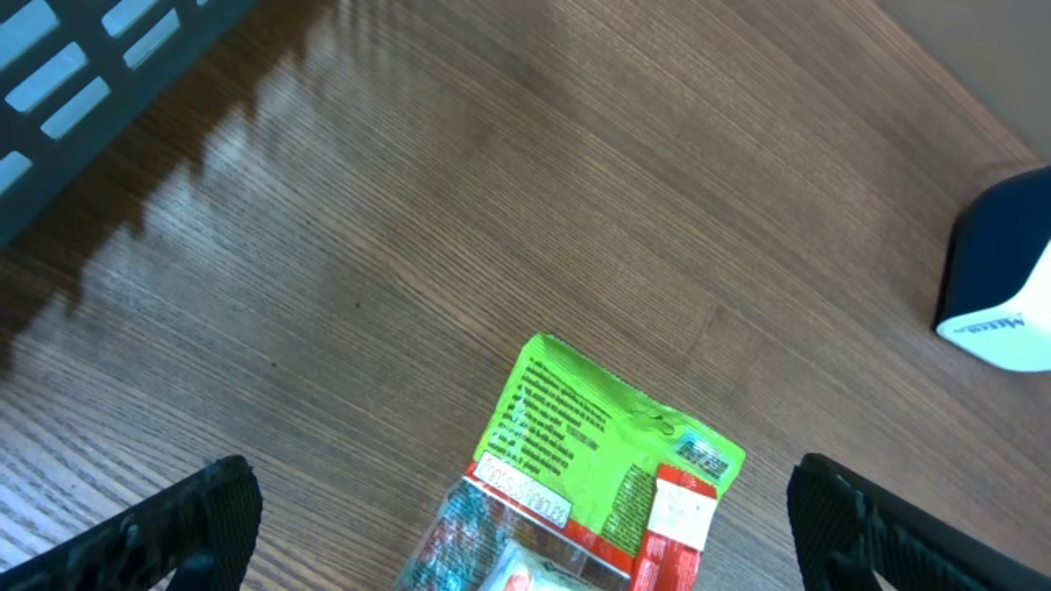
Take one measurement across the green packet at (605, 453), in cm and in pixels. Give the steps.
Actual size ≈ 7.5 cm
Edges: (559, 533), (641, 393)
Size in pixels = √((641 - 559)² + (533 - 393)²) = 162 px
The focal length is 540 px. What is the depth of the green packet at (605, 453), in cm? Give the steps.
Depth = focal length × actual size / size in pixels = 540 × 7.5 / 162 = 25.0 cm
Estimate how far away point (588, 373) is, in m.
0.26
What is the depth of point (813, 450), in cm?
31.9
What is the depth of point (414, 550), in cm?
24.3
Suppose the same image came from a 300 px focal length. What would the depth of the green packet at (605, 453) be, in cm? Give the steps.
Depth = focal length × actual size / size in pixels = 300 × 7.5 / 162 = 13.9 cm
